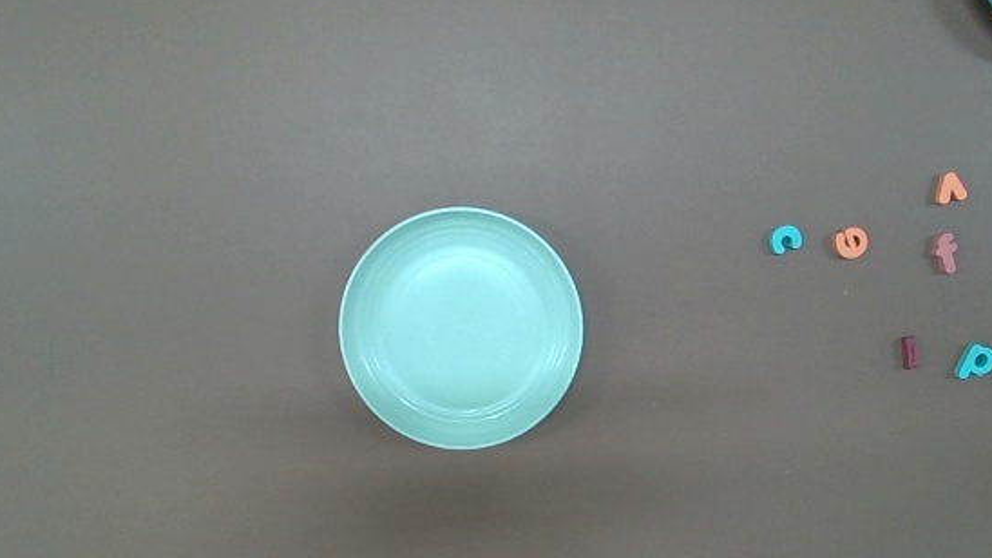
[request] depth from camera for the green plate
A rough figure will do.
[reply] It's roughly 58 centimeters from the lens.
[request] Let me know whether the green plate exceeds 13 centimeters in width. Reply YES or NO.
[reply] YES
